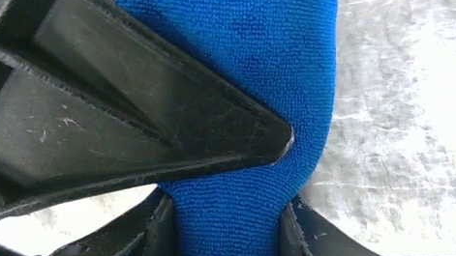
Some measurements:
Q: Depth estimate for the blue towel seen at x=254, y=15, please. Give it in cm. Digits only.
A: 10.0
